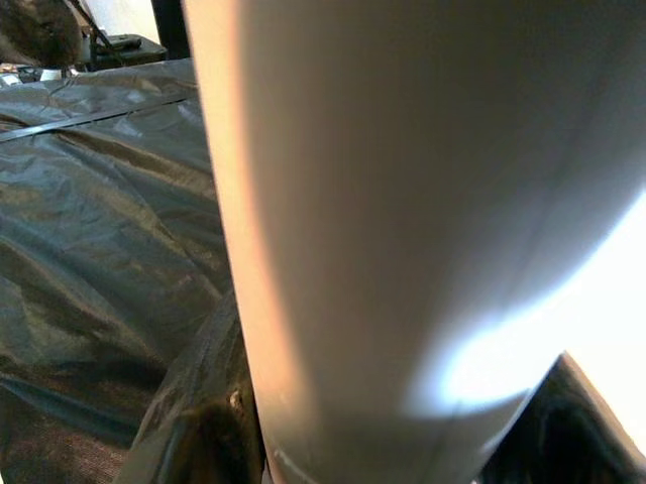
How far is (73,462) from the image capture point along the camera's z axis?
0.162 metres

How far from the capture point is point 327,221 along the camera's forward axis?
0.176 ft

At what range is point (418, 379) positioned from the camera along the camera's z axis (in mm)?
61

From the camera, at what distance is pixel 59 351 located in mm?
190

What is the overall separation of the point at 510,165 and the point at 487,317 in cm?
2.2

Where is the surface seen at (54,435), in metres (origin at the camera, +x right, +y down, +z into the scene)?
(-0.111, 0.082, 0.169)

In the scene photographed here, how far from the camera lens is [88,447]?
16.6 cm

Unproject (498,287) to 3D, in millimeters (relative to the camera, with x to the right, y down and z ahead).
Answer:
(24, 7, 55)

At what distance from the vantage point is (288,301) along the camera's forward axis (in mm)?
60

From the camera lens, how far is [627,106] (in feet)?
0.148

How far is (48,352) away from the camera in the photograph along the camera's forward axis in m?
0.189

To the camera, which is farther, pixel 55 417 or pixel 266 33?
pixel 55 417

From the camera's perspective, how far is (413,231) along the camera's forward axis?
5.2cm

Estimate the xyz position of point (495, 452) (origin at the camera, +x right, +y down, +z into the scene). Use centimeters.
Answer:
(2.8, 3.5, 6.6)

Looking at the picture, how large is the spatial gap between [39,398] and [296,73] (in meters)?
0.198

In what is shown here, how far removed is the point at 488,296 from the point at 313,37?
1.57 inches

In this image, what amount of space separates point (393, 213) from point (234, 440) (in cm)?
4.1

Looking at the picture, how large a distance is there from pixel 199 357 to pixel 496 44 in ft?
0.196

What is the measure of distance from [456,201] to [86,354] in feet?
0.649

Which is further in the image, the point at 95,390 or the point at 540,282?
the point at 95,390
